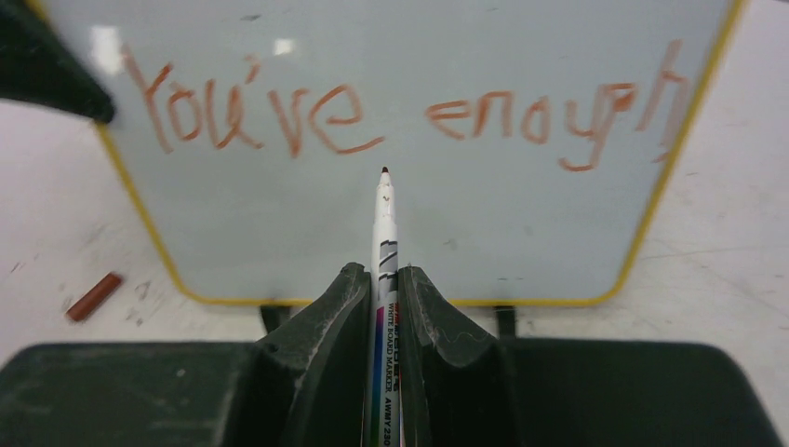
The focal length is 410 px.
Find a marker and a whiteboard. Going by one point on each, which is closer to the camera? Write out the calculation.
Marker: pixel (381, 391), depth ≈ 11.3 cm
Whiteboard: pixel (518, 102), depth ≈ 18.5 cm
Compare the depths: 11.3 < 18.5
Answer: marker
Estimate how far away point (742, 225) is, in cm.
30.4
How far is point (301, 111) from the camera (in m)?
0.196
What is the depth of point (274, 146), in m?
0.209
